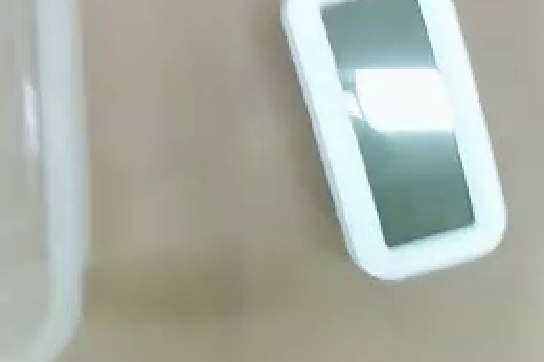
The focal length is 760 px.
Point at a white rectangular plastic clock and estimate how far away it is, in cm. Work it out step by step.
Location: (373, 24)
Edges: (317, 136), (476, 92)
Apparent size = √((476 − 317)² + (136 − 92)²) = 165 px
Physical size ≈ 7.0 cm
Depth = focal length × physical size ÷ apparent size = 760 × 7.0 ÷ 165 = 32.2 cm
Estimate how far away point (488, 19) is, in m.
0.34
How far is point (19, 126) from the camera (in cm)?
35.8
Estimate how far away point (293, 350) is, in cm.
38.3
